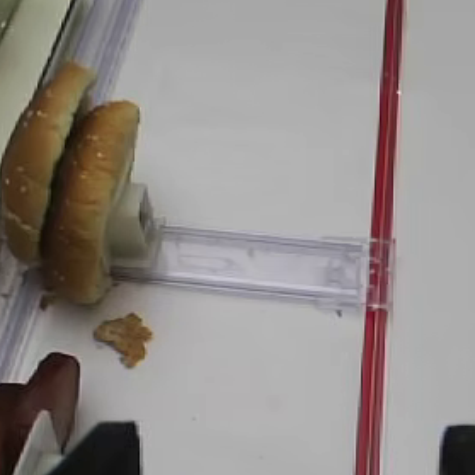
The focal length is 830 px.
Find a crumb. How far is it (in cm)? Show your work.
Position in the image: (126, 337)
Opposite edges: (109, 320), (146, 353)
Size in the image = √((146 - 109)² + (353 - 320)²) = 50 px
True size ≈ 2.4 cm
Depth = focal length · true size / size in the image = 830 · 2.4 / 50 = 39.8 cm
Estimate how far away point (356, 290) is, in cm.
39.7
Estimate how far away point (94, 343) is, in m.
0.377
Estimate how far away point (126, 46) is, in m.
0.491
